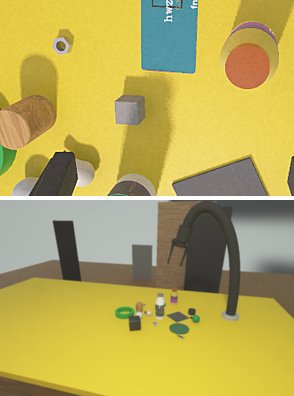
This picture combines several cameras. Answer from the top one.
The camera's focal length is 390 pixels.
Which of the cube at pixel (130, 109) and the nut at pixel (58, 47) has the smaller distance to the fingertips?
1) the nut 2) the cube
2)

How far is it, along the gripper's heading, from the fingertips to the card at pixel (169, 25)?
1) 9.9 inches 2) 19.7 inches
1)

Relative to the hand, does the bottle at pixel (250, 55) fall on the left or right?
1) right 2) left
1)

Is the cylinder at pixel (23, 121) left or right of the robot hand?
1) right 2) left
2)

